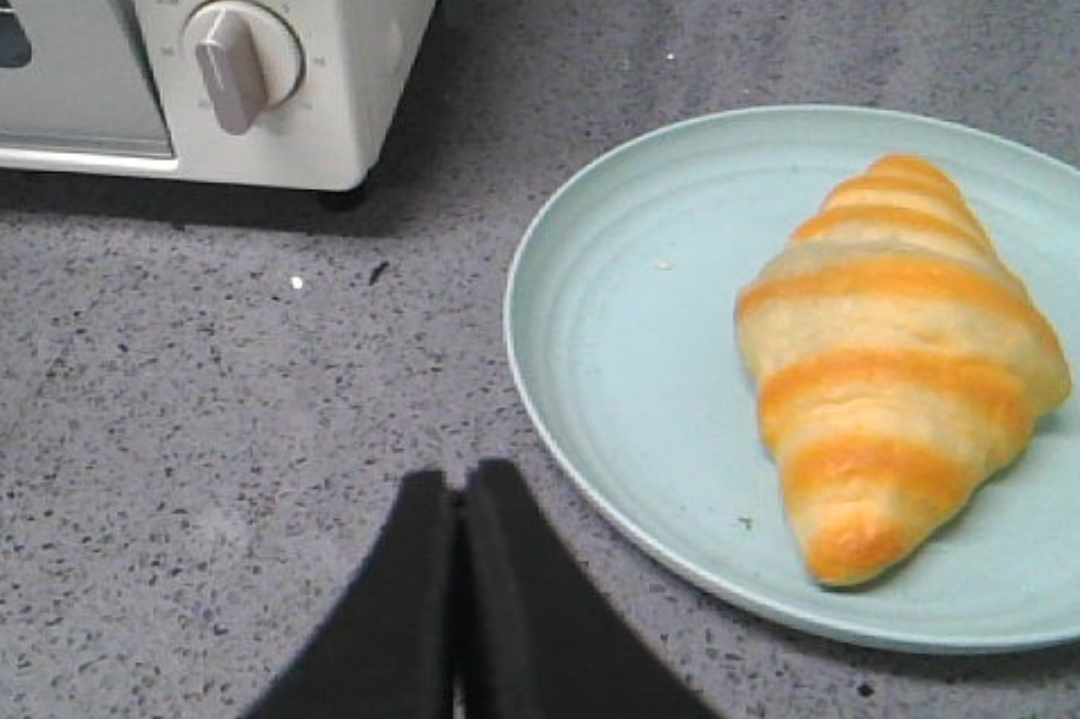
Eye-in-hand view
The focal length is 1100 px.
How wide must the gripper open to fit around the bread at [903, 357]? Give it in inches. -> about 3.0 inches
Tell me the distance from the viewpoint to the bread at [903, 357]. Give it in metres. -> about 0.273 metres
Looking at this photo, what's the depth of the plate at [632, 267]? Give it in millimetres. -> about 359 millimetres
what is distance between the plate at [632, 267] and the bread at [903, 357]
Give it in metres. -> about 0.103 metres
